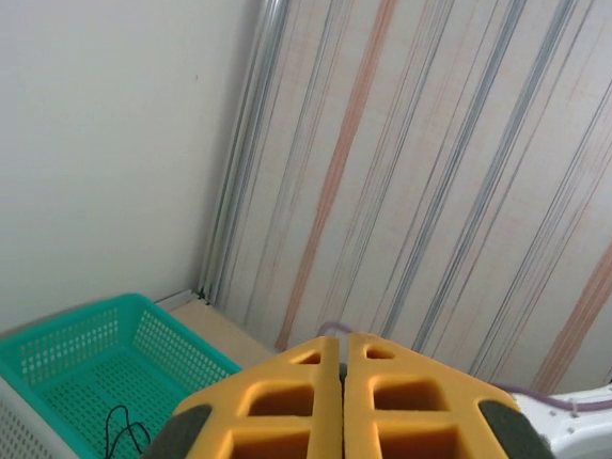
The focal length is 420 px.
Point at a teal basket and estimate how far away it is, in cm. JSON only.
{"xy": [100, 357], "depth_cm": 78.0}
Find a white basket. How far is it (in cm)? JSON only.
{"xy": [27, 438], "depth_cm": 53.7}
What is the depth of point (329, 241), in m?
0.92
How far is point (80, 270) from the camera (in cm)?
83.2
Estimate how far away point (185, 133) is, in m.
0.91
